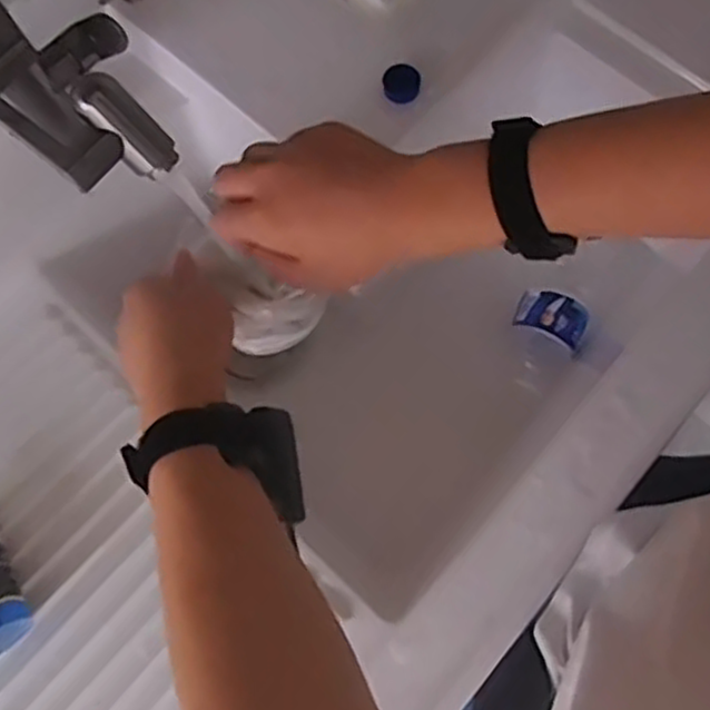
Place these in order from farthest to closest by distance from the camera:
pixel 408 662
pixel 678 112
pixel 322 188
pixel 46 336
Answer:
pixel 46 336 → pixel 408 662 → pixel 322 188 → pixel 678 112

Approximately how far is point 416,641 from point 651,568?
7.48 inches

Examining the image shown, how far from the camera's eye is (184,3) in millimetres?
646

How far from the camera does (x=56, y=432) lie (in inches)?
24.52

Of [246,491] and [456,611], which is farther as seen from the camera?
[456,611]

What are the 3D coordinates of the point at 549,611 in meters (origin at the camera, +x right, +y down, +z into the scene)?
(0.125, 0.162, 0.542)

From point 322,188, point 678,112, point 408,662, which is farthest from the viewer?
point 408,662

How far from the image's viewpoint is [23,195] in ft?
2.162

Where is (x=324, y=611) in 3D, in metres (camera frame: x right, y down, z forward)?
(-0.014, 0.117, 0.392)

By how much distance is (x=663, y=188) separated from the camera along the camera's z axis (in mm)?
387

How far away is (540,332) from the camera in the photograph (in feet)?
2.484

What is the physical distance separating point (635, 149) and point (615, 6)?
0.359 metres

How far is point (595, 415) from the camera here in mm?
591

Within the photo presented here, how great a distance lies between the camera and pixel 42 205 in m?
0.666

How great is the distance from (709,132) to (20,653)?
0.541m

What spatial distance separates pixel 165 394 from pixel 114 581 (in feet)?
0.789

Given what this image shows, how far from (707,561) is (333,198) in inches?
10.48

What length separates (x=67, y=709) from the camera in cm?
57.9

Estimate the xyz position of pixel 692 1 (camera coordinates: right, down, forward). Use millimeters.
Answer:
(296, -309, 673)

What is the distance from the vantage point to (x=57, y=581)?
0.596 meters

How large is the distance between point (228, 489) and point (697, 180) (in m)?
0.268

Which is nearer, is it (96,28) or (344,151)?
(344,151)

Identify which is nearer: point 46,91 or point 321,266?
point 321,266
